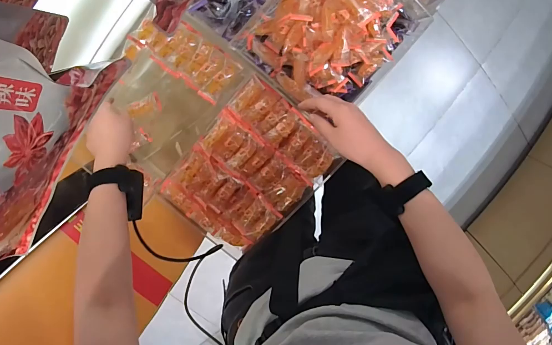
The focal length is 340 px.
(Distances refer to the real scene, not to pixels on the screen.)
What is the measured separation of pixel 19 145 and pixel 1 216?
0.06 m

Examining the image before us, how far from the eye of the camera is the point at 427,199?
13.76 inches

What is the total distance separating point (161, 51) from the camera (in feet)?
1.55

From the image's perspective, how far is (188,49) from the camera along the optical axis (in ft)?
1.57

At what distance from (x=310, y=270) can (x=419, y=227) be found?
14.0 cm

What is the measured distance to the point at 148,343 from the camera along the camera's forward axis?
164.0 centimetres

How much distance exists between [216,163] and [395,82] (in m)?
0.85

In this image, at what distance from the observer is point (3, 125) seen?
5.61 inches

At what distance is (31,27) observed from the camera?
7.53 inches

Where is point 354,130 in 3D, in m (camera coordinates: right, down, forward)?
(0.092, -0.048, 0.389)

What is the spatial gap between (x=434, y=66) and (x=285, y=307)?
1113 mm

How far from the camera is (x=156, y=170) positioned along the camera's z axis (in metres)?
0.64

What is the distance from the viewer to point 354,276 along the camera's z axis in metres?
0.37

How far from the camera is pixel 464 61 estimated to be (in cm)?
111.6

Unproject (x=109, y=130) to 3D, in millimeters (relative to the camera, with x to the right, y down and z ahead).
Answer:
(-214, -57, 406)

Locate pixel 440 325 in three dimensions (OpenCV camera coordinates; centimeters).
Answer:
(19.9, 16.9, 33.4)
